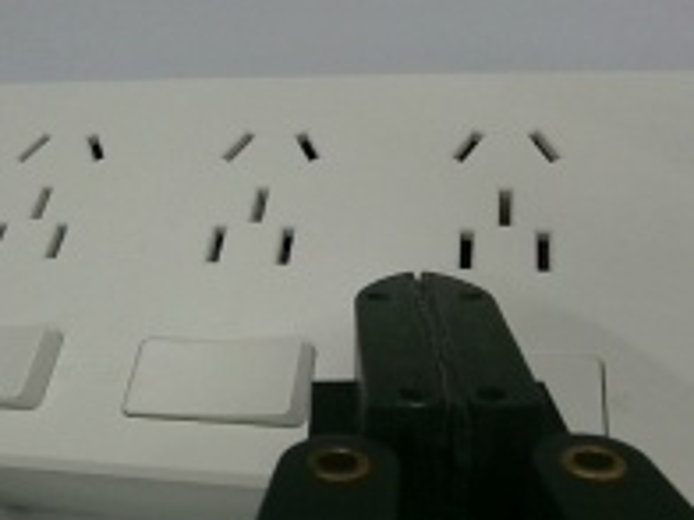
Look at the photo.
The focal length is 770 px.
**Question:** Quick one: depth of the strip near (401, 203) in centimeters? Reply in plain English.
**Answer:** Looks like 13.7cm.

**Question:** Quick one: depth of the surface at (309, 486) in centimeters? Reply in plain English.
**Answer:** Looks like 6.8cm.

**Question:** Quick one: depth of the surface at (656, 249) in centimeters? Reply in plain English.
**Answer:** Looks like 12.4cm.

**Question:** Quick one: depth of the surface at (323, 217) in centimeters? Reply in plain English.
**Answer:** Looks like 13.8cm.

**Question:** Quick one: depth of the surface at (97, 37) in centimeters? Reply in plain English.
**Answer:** Looks like 21.9cm.

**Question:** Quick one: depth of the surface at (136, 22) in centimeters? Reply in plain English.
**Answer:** Looks like 22.1cm.

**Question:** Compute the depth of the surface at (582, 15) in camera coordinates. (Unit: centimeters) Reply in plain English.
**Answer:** Close to 19.6cm.

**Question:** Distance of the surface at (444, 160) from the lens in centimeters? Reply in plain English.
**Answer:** I'd say 14.2cm.

